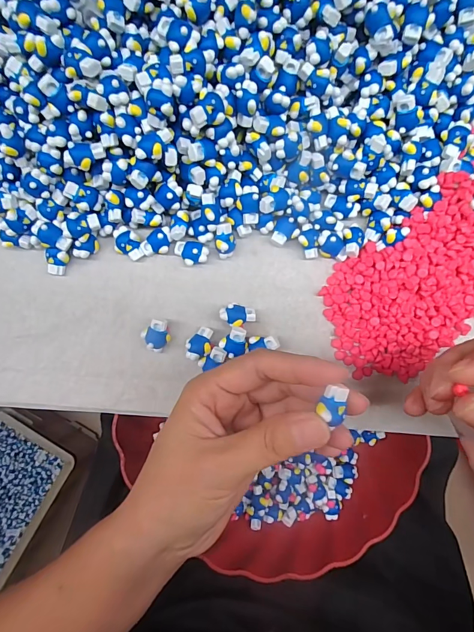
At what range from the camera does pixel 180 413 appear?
0.572 feet

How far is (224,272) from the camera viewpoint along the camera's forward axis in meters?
0.236

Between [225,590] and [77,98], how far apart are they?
12.88 inches

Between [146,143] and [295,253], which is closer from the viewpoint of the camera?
[146,143]

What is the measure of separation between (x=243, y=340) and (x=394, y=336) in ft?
0.309

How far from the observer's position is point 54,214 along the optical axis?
0.221 meters

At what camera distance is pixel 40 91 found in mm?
191

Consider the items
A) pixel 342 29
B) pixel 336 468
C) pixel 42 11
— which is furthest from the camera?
pixel 336 468

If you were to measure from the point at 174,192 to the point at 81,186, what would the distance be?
5.5cm

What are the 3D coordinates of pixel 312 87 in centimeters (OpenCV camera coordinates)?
(4.3, -13.0, 20.6)

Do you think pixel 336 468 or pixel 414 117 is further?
pixel 336 468

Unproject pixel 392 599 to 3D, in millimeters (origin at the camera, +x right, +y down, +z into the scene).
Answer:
(117, 214, 273)

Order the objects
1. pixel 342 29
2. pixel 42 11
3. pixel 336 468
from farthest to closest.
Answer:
pixel 336 468, pixel 342 29, pixel 42 11

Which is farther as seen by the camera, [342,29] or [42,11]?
[342,29]

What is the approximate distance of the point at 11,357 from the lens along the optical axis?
23.2 centimetres

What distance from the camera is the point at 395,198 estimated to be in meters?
0.223

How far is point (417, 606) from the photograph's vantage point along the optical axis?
0.275 metres

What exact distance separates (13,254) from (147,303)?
0.297 feet

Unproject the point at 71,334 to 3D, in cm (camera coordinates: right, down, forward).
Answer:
(-10.7, 1.2, 23.4)

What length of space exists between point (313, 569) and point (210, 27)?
0.352 m

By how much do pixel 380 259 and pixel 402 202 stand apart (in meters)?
0.037

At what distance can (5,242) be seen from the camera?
0.228 metres

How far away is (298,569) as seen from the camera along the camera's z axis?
26.3 cm
